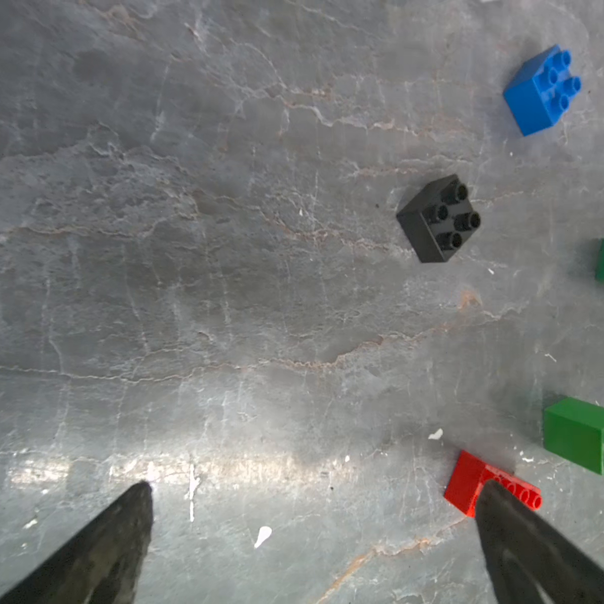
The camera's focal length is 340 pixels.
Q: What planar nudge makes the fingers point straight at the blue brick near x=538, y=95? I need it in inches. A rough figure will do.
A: The gripper is lined up with the blue brick near x=538, y=95 once it moves 5 inches to the right and 4 inches up.
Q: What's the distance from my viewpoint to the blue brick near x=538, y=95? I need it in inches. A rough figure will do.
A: In this image, the depth of the blue brick near x=538, y=95 is roughly 8 inches.
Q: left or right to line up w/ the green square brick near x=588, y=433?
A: To reach the green square brick near x=588, y=433, the hand has to go right.
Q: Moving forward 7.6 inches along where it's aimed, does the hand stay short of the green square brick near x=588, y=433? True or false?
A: false
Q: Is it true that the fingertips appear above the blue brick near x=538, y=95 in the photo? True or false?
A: False.
